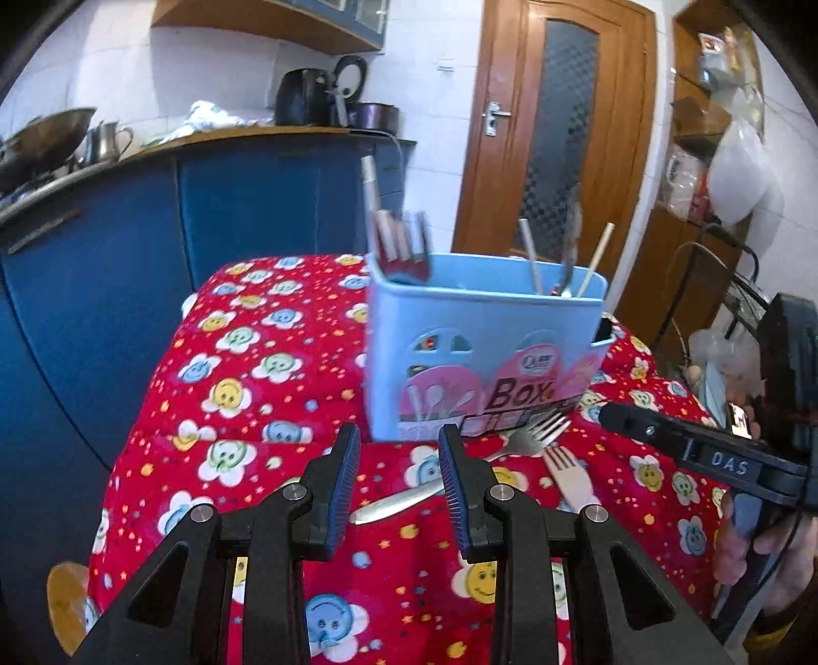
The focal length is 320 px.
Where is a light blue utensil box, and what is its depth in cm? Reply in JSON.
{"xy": [486, 352], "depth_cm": 17.4}
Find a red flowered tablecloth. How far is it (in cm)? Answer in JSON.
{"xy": [245, 358], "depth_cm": 25.1}
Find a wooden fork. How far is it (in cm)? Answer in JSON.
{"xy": [570, 478], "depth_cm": 17.7}
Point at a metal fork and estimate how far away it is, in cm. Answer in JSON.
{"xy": [531, 439], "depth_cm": 21.4}
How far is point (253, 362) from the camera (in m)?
0.249
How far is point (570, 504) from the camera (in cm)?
16.3
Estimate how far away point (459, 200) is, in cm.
141.1
